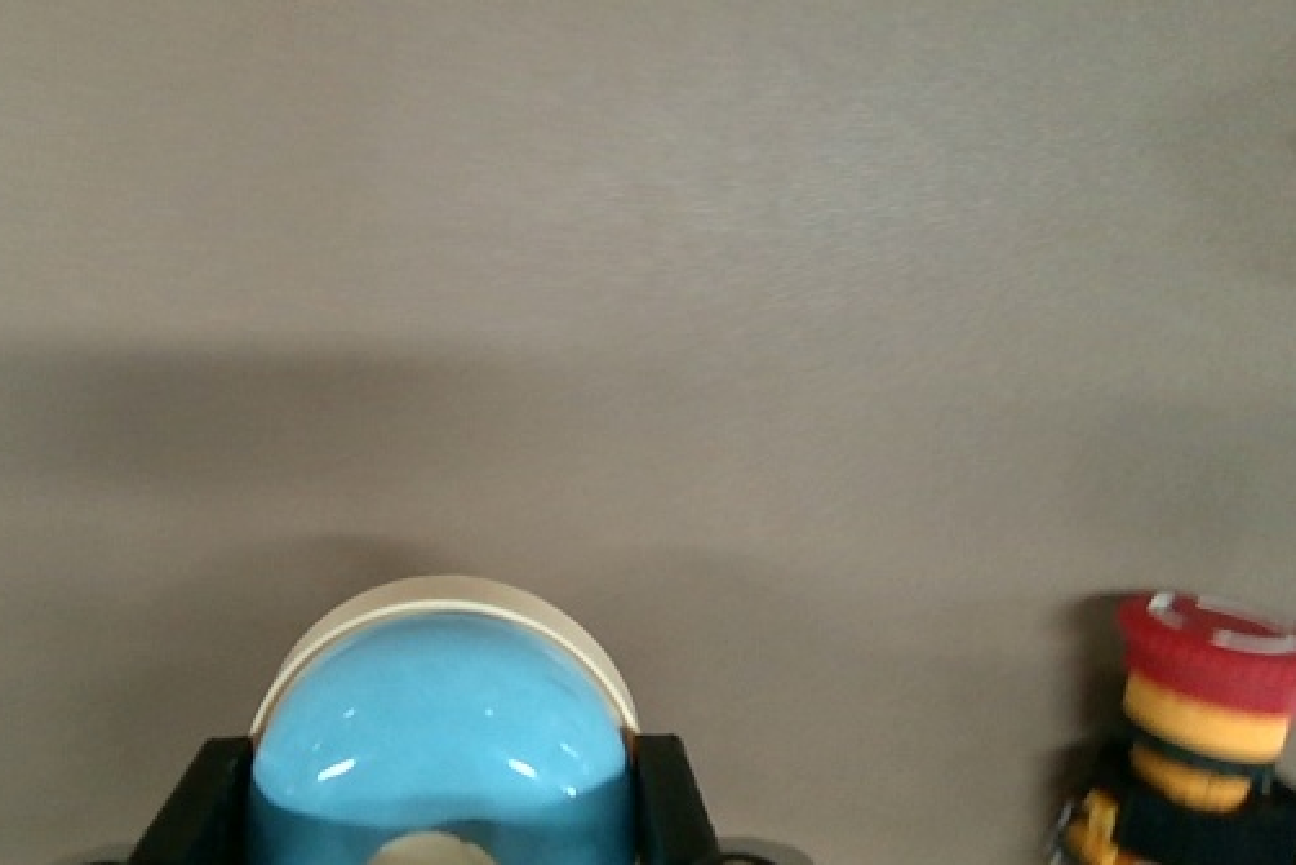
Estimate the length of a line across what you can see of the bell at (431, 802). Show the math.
True size ≈ 5.1 cm
Edges: (254, 799), (631, 806)
Apparent size = √((631 − 254)² + (806 − 799)²) = 377 px
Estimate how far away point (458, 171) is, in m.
0.21
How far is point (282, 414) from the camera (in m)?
0.22
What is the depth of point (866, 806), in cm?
23.0
